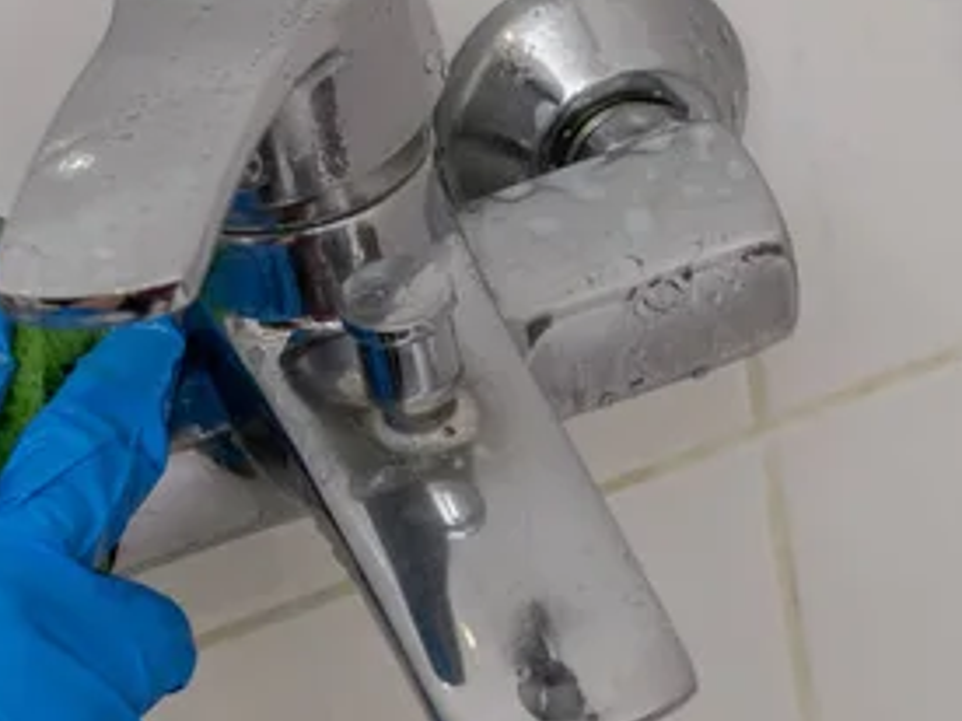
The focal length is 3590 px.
From the camera, how far is the wall-mount flange near <582, 71>? Don't use digits.
seventy-one centimetres
